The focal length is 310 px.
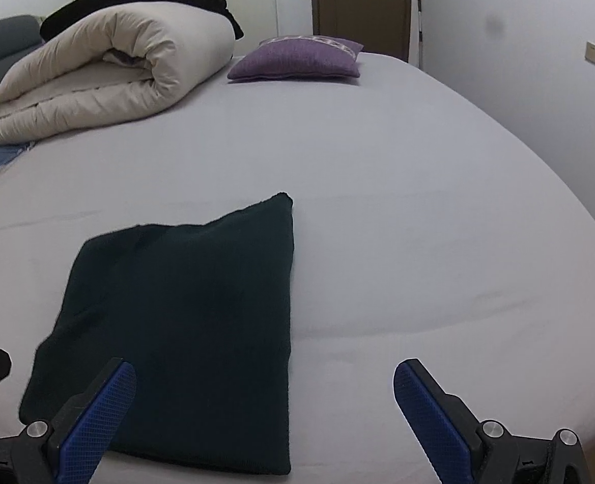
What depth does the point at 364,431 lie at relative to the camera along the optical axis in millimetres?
185

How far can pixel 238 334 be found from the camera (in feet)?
0.756

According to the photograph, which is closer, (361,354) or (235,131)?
(361,354)

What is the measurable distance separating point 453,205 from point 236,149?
0.338 metres

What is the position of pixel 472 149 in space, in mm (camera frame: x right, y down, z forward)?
(346, -191, 538)

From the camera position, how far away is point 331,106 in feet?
2.212

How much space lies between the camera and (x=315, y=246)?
322 mm

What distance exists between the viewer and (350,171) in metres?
0.439

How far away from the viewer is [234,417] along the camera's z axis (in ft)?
0.596

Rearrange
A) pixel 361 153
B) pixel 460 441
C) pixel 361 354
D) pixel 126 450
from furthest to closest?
pixel 361 153, pixel 361 354, pixel 126 450, pixel 460 441

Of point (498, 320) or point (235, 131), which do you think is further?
point (235, 131)

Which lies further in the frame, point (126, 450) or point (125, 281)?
point (125, 281)

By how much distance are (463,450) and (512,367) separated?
8.53 inches

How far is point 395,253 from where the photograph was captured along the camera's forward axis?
320 mm

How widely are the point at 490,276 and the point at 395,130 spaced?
1.251 ft

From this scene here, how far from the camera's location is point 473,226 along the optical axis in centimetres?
35.9

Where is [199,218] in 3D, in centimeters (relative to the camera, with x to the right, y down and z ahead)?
(-11.2, -2.8, 35.2)

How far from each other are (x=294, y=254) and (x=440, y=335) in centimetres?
15.7

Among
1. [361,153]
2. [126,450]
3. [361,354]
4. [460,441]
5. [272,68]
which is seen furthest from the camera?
[272,68]

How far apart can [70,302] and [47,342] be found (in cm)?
5.0

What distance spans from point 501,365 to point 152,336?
29.6 centimetres

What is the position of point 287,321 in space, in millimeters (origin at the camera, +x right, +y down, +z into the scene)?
(-7, 62, 242)

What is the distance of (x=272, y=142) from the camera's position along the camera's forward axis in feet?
1.664
